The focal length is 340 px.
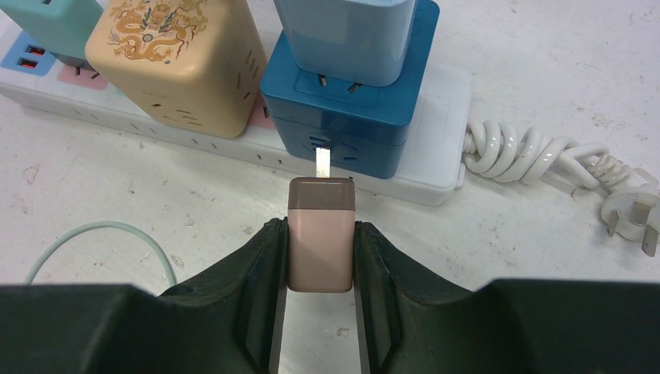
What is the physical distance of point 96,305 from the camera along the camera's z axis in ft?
0.106

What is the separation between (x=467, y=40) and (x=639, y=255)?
0.166 m

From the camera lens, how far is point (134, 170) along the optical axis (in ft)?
0.711

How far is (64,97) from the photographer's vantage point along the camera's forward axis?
0.207m

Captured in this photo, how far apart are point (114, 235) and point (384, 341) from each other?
0.618ft

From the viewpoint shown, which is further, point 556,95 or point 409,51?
point 556,95

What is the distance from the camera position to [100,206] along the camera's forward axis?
21.0cm

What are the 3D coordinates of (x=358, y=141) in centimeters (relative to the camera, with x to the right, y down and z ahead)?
(1.2, -1.8, 13.5)

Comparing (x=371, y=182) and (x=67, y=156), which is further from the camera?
(x=67, y=156)

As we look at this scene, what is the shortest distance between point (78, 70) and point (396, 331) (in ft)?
0.794

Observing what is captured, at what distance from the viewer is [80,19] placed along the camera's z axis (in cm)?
17.5

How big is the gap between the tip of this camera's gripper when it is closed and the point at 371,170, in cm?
3.5

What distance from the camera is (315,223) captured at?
12.8cm

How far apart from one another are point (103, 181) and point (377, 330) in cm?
20.6

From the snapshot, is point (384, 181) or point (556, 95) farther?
point (556, 95)

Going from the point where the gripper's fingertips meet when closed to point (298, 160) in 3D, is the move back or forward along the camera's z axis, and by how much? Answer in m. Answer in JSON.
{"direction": "forward", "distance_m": 0.039}

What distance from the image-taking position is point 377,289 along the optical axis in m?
0.091

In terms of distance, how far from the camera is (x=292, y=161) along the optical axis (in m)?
0.192

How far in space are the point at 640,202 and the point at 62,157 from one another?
34.4cm

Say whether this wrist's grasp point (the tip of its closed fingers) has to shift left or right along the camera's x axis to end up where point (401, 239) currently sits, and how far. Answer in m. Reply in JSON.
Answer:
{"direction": "right", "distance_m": 0.045}

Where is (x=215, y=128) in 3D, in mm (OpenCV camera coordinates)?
(-56, -29, 169)

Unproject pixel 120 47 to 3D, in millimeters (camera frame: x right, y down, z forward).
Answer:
(-85, -57, 137)

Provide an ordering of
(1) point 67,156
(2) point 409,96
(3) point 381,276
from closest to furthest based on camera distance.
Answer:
(3) point 381,276
(2) point 409,96
(1) point 67,156

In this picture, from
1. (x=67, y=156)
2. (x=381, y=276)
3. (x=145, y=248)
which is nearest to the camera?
(x=381, y=276)

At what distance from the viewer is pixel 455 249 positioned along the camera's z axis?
7.46 inches

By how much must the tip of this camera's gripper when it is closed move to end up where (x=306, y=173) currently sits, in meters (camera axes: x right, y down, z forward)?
(-0.010, -0.026, 0.054)
